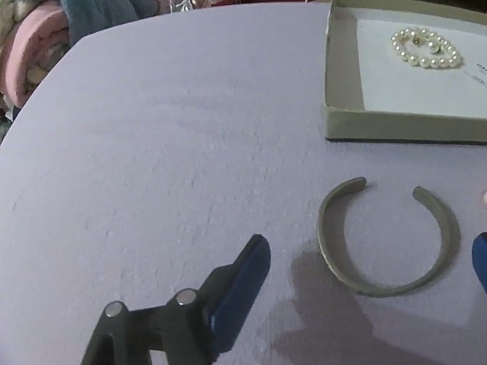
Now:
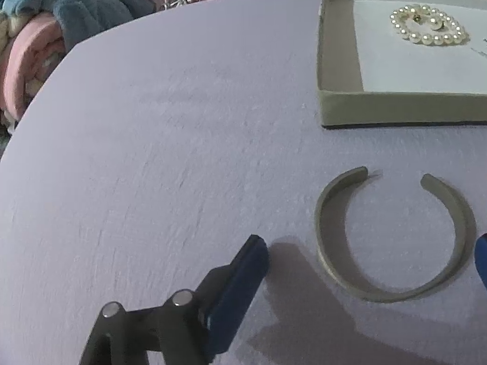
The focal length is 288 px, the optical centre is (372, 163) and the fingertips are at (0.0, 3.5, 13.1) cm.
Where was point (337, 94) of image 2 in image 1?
[341, 111]
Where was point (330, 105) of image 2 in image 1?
[334, 121]
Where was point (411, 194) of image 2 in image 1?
[404, 204]
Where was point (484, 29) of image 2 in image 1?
[479, 54]
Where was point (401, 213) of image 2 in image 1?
[394, 220]
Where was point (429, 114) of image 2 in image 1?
[423, 133]
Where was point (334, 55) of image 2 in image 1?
[338, 73]
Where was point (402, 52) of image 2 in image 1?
[401, 74]
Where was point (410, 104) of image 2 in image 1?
[406, 123]
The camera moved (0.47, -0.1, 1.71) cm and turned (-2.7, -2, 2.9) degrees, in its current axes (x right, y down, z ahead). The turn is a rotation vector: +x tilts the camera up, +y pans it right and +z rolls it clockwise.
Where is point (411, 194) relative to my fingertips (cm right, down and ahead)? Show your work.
Match in image 1: (404, 204)
Lens distortion: small
Without the rotation = (404, 204) rotated by (2.7, 2, -2.9) degrees = (416, 188)
Parallax in y = 188 - 194 = -6 px, too small to triangulate
Depth ~ 14.0 cm
Right of the camera = (x - centre x) * depth / focal length = (411 - 372) * 14.0 / 288 = 1.9 cm
Down from the camera = (y - centre y) * depth / focal length = (194 - 163) * 14.0 / 288 = 1.5 cm
From the fingertips = (right, down, depth) - fingertips = (1.9, 1.5, 14.0) - (0.0, 3.5, 13.1) = (1.9, -2.0, 0.9) cm
Between the fingers? maybe
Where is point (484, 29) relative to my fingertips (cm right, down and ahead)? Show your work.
Match in image 1: (479, 54)
Lens distortion: too large to triangulate
Depth ~ 24.9 cm
Right of the camera ~ 11.2 cm
Down from the camera ~ -13.4 cm
From the fingertips = (right, down, depth) - fingertips = (11.2, -13.4, 24.9) - (0.0, 3.5, 13.1) = (11.2, -16.9, 11.8) cm
Between the fingers? no
